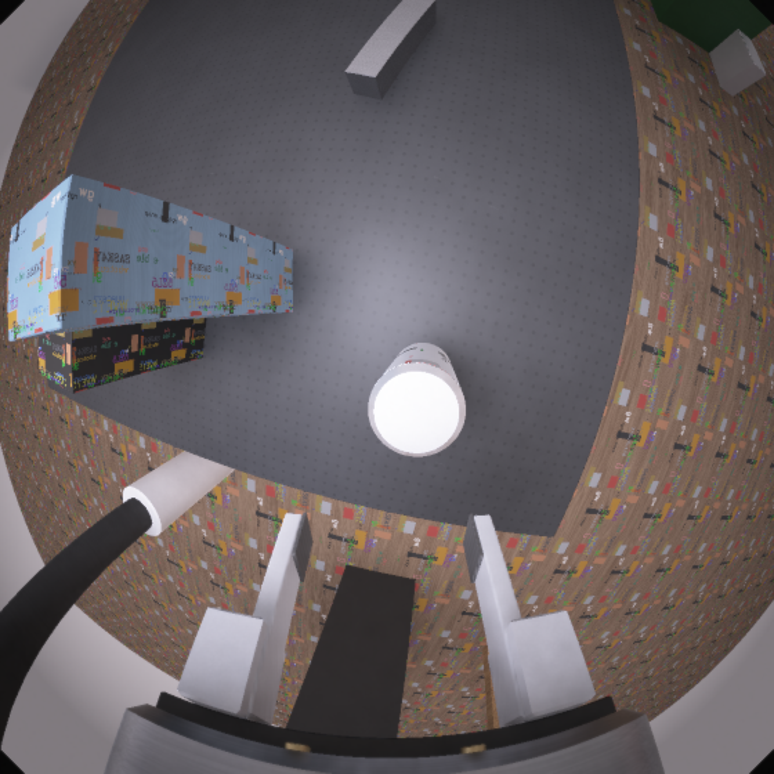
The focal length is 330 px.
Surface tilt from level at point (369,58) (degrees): 0 deg
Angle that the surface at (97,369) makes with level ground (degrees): 90 deg
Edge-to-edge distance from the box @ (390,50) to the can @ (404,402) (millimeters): 257 millimetres
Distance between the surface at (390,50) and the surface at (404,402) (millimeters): 327 millimetres
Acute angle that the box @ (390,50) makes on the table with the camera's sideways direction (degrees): 65 deg
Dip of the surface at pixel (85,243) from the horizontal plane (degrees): 90 deg
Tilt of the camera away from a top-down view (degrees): 15 deg
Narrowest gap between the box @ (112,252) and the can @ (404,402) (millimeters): 110 millimetres
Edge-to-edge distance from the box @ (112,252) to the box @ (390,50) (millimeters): 184 millimetres
